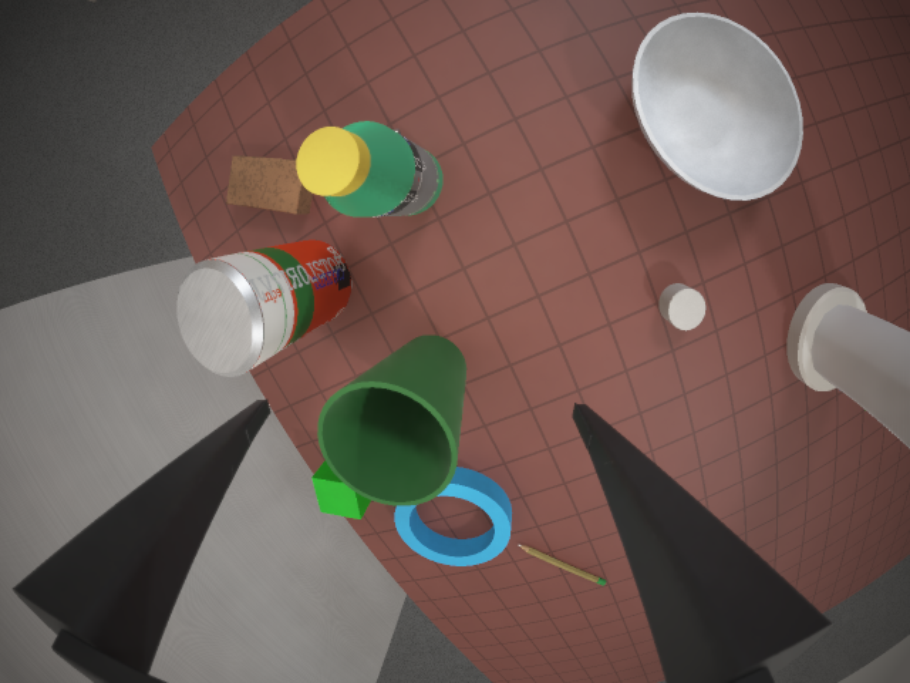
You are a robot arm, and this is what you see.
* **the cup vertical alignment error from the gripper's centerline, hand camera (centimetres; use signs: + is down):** 9
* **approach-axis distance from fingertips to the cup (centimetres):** 11
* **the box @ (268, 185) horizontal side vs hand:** left
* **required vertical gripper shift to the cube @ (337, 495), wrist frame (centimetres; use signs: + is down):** 17
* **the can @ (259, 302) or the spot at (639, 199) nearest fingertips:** can @ (259, 302)
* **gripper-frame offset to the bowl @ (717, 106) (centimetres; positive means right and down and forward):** (20, -14, 14)
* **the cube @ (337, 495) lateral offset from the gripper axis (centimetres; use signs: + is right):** -9
